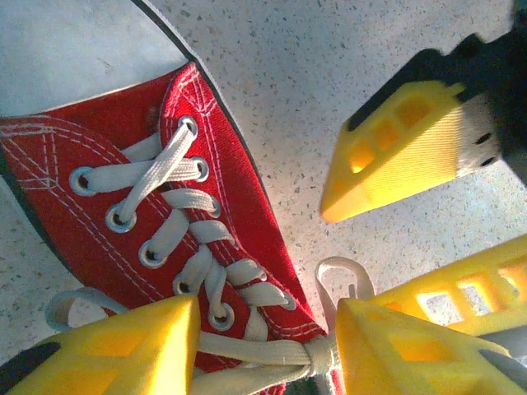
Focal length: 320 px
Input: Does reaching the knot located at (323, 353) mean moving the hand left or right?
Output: Should be right.
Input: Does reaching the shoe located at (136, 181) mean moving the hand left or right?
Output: Should be left.
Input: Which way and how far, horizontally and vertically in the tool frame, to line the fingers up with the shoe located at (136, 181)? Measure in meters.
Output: Shift 0.044 m left and 0.030 m up.
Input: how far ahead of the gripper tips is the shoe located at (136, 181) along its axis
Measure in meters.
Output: It's 0.028 m.
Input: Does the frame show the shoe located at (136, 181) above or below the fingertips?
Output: The shoe located at (136, 181) appears above the fingertips in the frame.
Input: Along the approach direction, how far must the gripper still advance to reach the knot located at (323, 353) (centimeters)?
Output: I'd say 0.5 cm.
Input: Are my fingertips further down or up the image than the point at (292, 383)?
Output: In the image, the fingertips appear further up.
